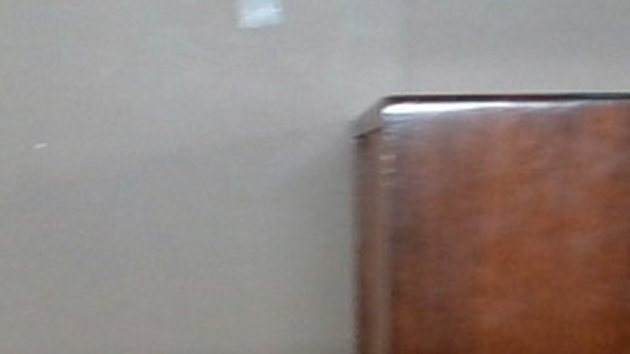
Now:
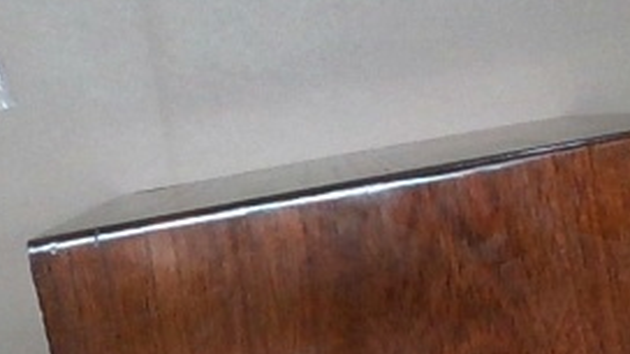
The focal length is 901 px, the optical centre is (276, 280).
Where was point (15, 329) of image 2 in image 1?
[234, 224]
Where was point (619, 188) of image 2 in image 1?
out of view
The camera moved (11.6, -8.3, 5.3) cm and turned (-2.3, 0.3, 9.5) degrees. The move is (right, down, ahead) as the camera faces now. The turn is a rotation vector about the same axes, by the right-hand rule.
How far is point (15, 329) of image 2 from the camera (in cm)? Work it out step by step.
Same point in image 1: (234, 224)
Lens distortion: small
Corrected for the turn = (234, 224) rotated by (2.3, -0.3, -9.5) degrees = (217, 196)
Shift in x = 217 − 15 = 202 px
Pixels from centre = 217 − 276 = -59 px
Depth = (focal length × move right − pixels from centre × move ahead) ÷ shift = (901 × 11.6 − (-59) × 5.3) ÷ 202 = (10451.6 − (-312.7)) ÷ 202 = 10764.3 ÷ 202 = 53.3 cm
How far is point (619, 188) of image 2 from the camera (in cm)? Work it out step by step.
Same point in image 1: out of view, so can't triangulate
Depth by eye ≈ 31.1 cm
